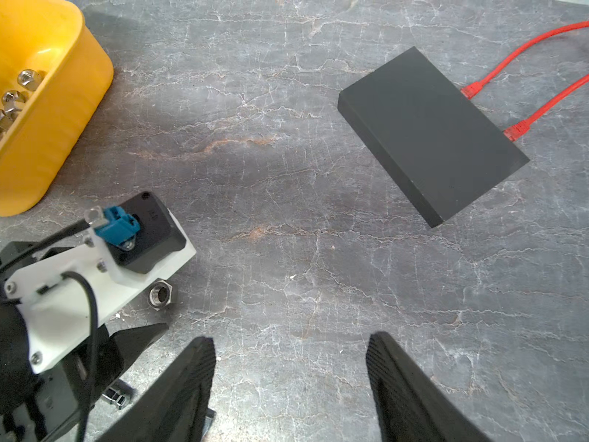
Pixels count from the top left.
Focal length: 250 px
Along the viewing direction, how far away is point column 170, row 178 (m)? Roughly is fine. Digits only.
0.28
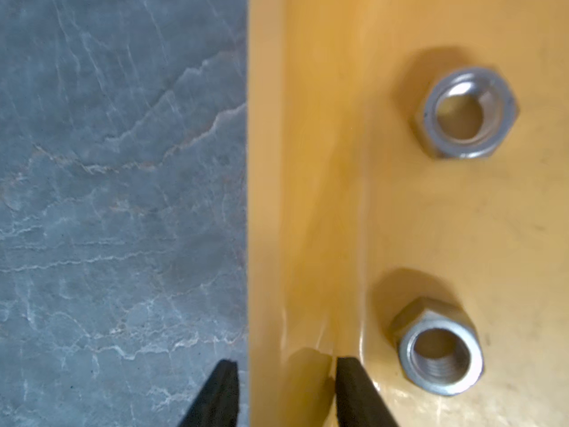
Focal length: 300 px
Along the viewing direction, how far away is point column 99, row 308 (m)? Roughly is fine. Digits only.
0.14
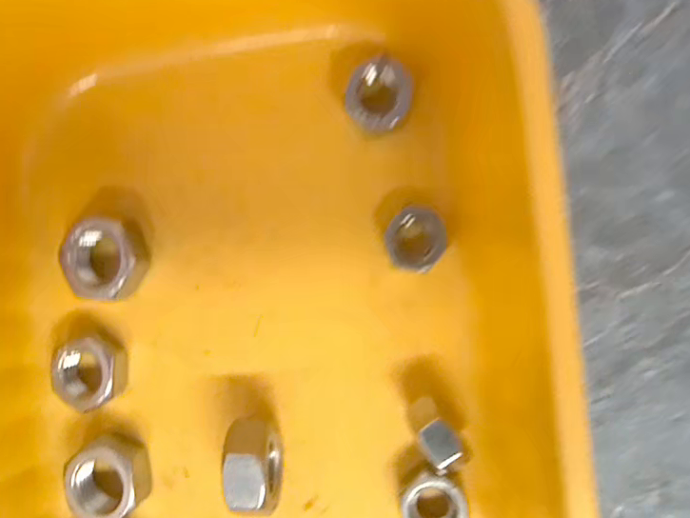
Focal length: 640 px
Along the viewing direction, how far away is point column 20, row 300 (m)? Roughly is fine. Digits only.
0.20
